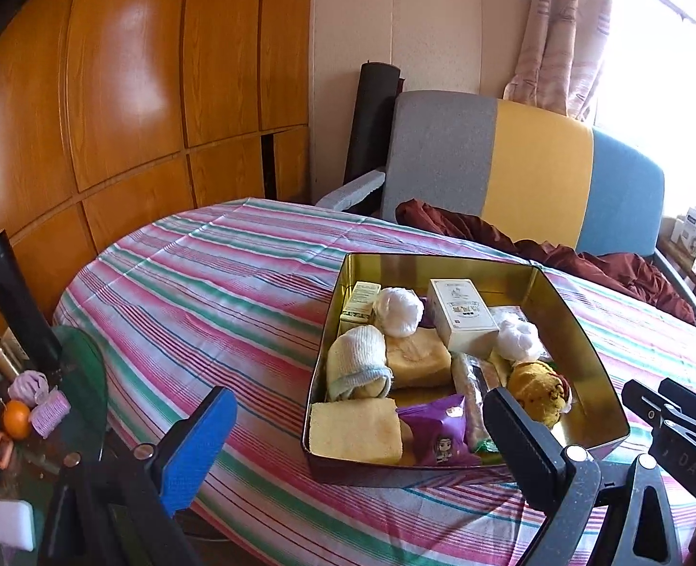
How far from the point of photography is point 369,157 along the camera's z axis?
1.144m

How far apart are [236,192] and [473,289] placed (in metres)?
1.015

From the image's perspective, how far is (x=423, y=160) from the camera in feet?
3.284

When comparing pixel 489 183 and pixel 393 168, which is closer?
pixel 489 183

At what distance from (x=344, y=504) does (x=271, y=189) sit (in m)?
1.265

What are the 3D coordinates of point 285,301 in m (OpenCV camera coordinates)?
(-0.085, 0.025, 0.393)

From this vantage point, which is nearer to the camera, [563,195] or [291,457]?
[291,457]

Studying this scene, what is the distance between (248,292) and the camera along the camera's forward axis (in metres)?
0.410

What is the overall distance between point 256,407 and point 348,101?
141.4 cm

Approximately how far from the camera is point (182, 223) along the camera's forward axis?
2.157ft

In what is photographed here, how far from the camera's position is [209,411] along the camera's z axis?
85mm

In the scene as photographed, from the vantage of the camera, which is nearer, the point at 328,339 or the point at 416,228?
the point at 328,339

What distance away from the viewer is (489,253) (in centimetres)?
50.4

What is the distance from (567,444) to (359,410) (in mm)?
210

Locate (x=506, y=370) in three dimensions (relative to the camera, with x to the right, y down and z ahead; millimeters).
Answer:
(171, 92, 274)

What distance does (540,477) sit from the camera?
0.054m

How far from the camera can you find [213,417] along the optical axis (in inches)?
3.35

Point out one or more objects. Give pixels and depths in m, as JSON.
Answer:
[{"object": "gold tin", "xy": [568, 348], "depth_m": 0.271}, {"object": "striped tablecloth", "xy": [215, 291], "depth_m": 0.413}]
